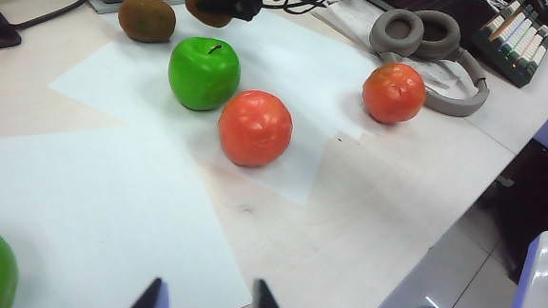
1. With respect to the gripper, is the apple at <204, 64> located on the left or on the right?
Left.
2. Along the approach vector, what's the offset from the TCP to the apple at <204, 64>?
Roughly 35.4 cm.
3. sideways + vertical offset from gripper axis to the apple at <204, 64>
Left 4.4 cm, down 9.4 cm.
